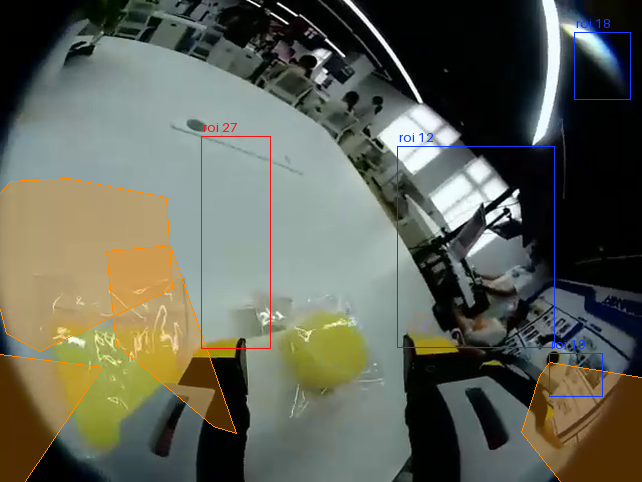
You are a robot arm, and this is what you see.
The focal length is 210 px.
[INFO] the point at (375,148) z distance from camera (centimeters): 444
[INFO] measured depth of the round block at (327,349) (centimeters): 17
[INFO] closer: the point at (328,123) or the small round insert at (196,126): small round insert at (196,126)
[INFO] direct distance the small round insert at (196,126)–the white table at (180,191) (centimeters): 17
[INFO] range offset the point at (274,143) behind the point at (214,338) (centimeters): 30
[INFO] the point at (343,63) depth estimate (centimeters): 263
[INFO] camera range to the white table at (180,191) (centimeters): 20
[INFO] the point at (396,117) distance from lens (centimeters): 488
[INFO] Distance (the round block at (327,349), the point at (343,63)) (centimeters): 393
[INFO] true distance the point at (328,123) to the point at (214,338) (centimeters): 309
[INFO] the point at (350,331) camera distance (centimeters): 20
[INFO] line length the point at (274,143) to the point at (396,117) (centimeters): 581
